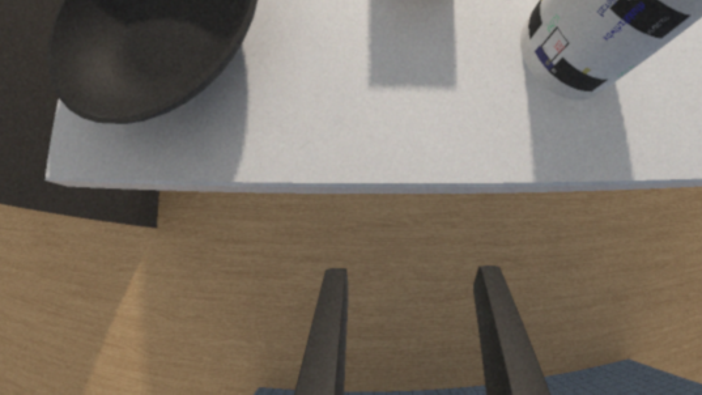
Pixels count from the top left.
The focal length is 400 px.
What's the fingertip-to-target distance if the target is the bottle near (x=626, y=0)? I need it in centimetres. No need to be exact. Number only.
14
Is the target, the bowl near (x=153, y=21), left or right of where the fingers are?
left
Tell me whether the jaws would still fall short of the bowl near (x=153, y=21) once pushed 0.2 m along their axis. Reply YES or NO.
NO
